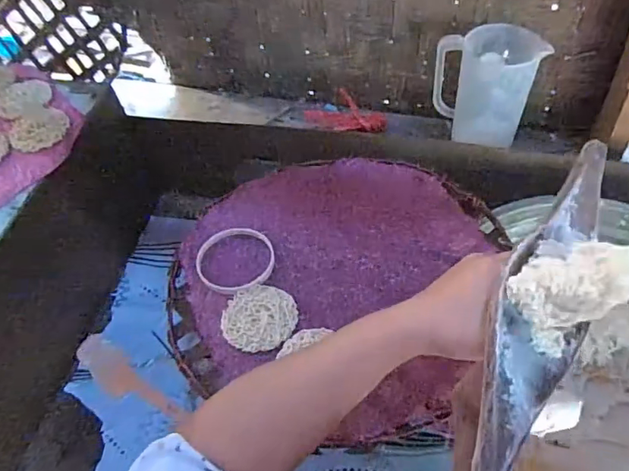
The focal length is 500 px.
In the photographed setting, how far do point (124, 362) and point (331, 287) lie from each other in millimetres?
390

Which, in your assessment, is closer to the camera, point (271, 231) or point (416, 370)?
point (416, 370)

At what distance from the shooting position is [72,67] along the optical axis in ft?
3.186

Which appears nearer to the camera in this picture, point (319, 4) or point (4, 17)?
point (319, 4)

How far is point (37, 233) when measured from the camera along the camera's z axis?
2.274 ft

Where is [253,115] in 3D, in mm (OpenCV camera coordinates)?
(-112, -222, 949)

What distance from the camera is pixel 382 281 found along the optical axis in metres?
0.569

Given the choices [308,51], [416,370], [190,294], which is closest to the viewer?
[416,370]

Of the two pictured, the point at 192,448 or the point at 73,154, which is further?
the point at 73,154

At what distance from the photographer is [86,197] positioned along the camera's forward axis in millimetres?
771

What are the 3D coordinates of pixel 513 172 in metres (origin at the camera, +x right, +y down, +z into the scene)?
(0.312, -0.098, 0.776)

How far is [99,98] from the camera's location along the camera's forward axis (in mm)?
771

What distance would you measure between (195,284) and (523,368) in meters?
0.394

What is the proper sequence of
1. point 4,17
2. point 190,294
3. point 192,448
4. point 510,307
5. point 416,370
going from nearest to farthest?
point 510,307
point 192,448
point 416,370
point 190,294
point 4,17

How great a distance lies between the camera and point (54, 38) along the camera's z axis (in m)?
0.949

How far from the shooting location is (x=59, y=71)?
3.366ft

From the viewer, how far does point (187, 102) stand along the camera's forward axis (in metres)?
0.972

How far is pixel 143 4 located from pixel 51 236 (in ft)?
1.483

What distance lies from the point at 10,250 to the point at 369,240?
0.458 metres

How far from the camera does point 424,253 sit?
1.890 feet

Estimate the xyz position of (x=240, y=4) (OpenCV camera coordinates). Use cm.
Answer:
(-11.9, -37.8, 84.4)

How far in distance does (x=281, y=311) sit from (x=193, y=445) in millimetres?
221

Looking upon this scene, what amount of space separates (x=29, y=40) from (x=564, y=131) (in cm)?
100.6
